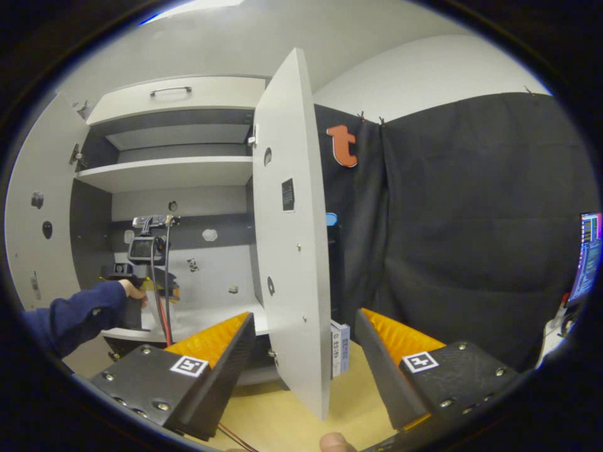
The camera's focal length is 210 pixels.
sensor-to-surface at (430, 246) distance - 83.5 cm.
farther target (the surface at (215, 371), the surface at (414, 272)) - The surface at (414, 272).
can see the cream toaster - No.
cabinet pixel - (176, 188)
